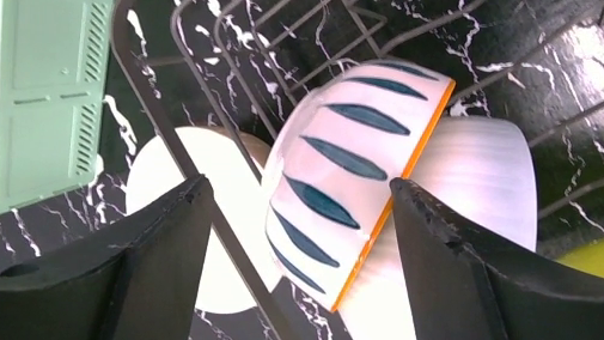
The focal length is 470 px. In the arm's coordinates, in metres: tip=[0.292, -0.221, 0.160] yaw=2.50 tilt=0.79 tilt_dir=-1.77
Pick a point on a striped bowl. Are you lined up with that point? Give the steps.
Striped bowl: pixel (357, 156)
Spot straight below the gripper: (311, 179)
Offset right in the image ≈ 0.015 m
Offset up in the image ≈ 0.009 m
Image right, in the arm's axes = (cos(yaw), sin(yaw)) = (cos(2.50), sin(2.50)) = (-0.801, 0.598)
Image up, in the arm's axes = (-sin(yaw), cos(yaw)) = (-0.598, -0.801)
Move = offset right * image right + offset up * image up = 0.015 * (-0.801, 0.598) + 0.009 * (-0.598, -0.801) = (-0.017, 0.002) m
Target = tip + move = (0.292, -0.221) + (-0.017, 0.002) = (0.275, -0.219) m
Distance to move = sqrt((-0.017)^2 + 0.002^2) = 0.017 m
Lined up (within 0.02 m)? 0.017 < 0.02, so yes
